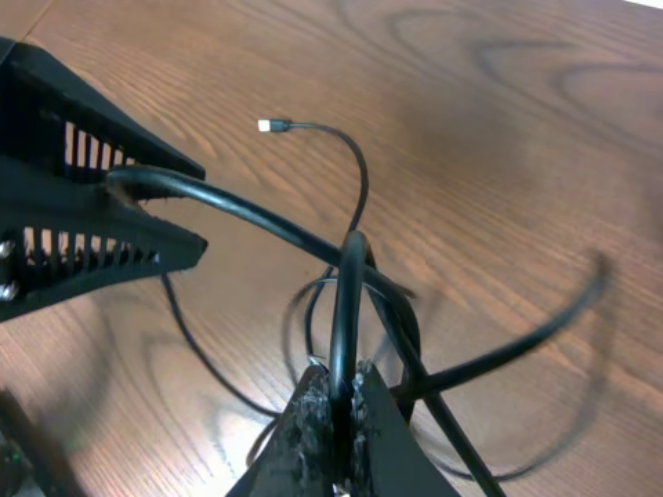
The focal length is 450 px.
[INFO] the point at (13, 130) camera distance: 17 centimetres
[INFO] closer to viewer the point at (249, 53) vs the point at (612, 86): The point at (612, 86)
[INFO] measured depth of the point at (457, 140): 45 centimetres
